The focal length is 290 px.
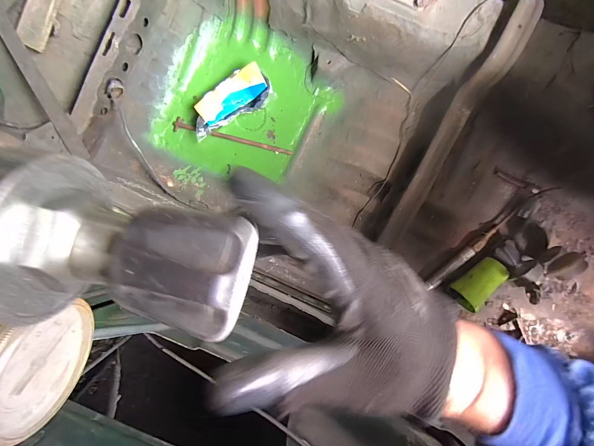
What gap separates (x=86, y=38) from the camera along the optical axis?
2.234 ft

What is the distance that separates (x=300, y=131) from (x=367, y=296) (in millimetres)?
673

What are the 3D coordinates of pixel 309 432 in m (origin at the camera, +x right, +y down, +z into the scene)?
(0.011, 0.192, 0.268)

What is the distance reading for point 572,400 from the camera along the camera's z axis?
166mm

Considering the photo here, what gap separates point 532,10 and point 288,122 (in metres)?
0.521

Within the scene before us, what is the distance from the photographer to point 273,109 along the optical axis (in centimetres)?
75.9

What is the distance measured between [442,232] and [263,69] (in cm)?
60.9

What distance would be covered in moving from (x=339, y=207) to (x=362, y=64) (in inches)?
13.26

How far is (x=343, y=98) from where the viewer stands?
728 mm

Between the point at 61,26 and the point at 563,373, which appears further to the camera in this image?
the point at 61,26

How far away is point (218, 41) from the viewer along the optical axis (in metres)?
0.737

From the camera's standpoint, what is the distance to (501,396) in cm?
16.6

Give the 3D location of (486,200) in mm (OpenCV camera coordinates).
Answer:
(463, -54, 706)

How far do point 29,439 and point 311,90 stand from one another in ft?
2.512

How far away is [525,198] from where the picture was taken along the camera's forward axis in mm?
699

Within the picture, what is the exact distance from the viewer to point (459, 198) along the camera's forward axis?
0.691 m

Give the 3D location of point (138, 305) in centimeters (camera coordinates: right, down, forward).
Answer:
(-6.2, 3.2, 11.5)

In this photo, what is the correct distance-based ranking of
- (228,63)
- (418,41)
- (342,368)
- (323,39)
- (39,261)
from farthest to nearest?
(228,63) > (323,39) > (418,41) > (342,368) > (39,261)

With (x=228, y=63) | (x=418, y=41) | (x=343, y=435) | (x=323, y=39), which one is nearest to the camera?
(x=343, y=435)

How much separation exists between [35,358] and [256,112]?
2.316 ft

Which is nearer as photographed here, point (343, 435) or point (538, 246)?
point (343, 435)

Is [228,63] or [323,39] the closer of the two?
[323,39]

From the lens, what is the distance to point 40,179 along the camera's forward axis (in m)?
0.112
